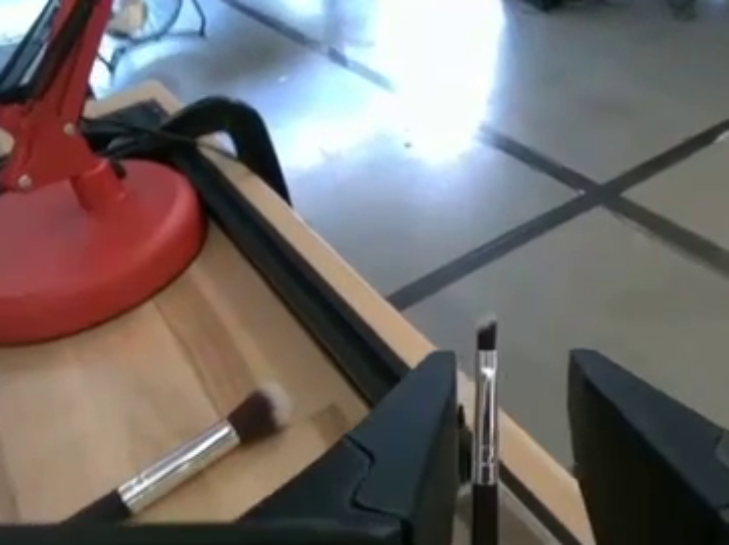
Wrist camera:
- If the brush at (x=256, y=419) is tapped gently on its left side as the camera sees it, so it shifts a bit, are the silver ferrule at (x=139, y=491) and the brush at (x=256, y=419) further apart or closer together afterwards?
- Further apart
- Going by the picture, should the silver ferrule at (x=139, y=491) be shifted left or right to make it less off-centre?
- Right
